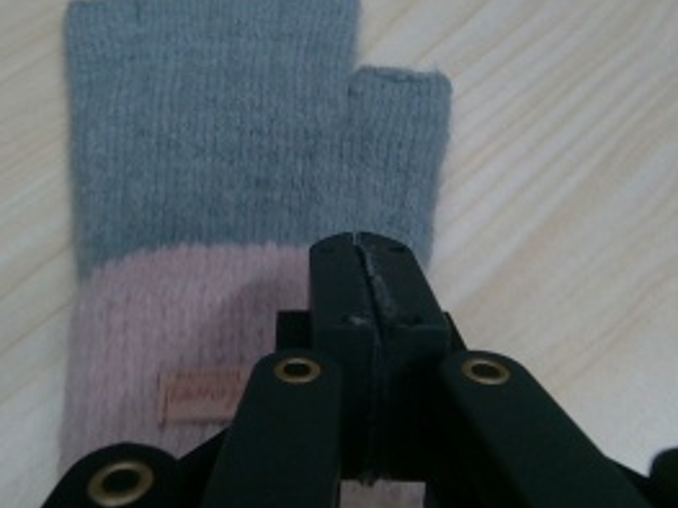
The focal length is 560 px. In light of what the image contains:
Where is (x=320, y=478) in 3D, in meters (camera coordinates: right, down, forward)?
(-0.002, 0.022, 0.054)

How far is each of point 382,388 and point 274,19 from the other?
0.135m

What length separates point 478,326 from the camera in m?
0.141

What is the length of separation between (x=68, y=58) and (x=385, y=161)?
0.105m

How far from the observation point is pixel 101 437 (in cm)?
10.6

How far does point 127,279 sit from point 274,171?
4.5cm

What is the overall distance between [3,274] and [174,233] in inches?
1.90

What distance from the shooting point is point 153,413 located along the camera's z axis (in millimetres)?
104

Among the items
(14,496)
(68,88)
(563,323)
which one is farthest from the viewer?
(68,88)

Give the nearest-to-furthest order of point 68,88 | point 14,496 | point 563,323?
point 14,496, point 563,323, point 68,88

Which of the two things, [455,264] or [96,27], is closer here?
[455,264]

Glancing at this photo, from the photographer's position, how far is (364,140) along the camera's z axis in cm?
15.0

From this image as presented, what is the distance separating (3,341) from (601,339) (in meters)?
0.146

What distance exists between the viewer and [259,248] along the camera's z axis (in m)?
0.127

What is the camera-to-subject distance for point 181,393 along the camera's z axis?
0.107 metres

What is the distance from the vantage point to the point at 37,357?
128 millimetres

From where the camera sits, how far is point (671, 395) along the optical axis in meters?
0.137

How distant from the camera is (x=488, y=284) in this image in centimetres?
14.6

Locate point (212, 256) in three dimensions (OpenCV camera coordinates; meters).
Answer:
(-0.029, 0.001, 0.125)

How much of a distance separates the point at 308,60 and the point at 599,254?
98 millimetres

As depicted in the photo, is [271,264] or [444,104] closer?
[271,264]

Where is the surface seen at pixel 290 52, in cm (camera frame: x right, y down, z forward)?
(-1.5, -6.0, 16.5)

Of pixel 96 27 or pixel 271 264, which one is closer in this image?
pixel 271 264
